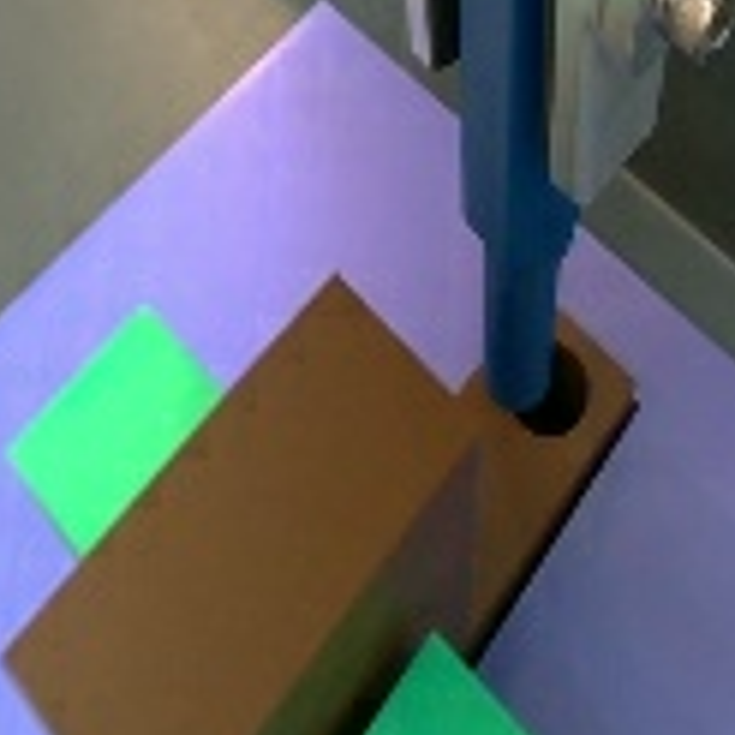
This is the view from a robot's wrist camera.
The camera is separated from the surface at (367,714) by 0.15 meters.
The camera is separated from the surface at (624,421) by 0.22 meters.
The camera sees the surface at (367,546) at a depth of 0.13 meters.
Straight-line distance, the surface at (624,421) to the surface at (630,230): 0.10 meters.
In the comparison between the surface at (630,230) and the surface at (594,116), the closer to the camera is the surface at (594,116).
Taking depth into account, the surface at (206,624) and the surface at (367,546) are 0.02 meters apart.
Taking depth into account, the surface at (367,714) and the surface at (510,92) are 0.08 meters apart.
